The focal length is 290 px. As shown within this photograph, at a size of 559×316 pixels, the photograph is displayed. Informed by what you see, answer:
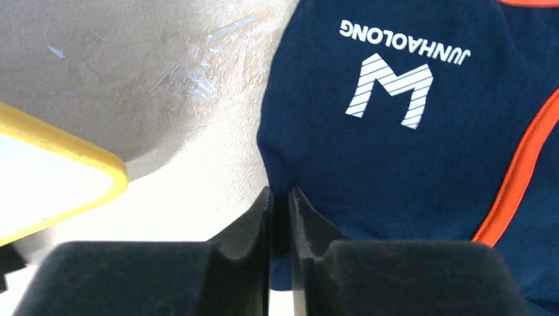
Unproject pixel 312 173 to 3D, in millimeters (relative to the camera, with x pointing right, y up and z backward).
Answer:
(14, -5, -143)

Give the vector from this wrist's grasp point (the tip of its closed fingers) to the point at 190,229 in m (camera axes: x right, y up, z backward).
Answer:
(-0.050, -0.021, -0.006)

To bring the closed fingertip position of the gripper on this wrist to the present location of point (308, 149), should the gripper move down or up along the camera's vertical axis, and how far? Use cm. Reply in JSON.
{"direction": "up", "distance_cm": 2.1}

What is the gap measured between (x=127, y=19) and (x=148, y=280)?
133mm

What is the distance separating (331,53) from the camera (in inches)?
5.01

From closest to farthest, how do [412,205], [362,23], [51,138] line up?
1. [51,138]
2. [362,23]
3. [412,205]

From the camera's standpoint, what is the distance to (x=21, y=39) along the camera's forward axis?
12.7 centimetres

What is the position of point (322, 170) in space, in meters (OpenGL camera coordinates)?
(0.019, -0.004, -0.142)

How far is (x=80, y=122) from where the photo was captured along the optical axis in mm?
138

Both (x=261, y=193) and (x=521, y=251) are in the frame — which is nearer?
(x=261, y=193)

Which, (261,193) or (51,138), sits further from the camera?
(261,193)

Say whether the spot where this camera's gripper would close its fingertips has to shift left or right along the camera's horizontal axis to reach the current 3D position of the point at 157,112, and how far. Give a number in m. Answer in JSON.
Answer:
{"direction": "left", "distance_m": 0.060}

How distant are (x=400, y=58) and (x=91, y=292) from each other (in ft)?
0.446

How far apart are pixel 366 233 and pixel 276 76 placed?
9.3 centimetres

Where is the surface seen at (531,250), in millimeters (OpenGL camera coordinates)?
(136, -48, -156)

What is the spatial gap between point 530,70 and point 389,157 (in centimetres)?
7.6

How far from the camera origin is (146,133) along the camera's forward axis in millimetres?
141

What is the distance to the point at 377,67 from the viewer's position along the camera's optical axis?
0.129m

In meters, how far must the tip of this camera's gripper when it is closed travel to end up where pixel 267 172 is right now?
0.015

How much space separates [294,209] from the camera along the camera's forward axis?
11.0 cm

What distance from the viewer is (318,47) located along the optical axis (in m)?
0.127

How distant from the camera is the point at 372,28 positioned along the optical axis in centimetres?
12.4

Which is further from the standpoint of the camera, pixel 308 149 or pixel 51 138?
pixel 308 149

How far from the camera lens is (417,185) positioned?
0.143 metres

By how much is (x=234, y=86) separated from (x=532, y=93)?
0.465 ft

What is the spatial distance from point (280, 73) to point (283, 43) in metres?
0.013

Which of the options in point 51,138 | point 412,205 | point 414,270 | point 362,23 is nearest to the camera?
point 414,270
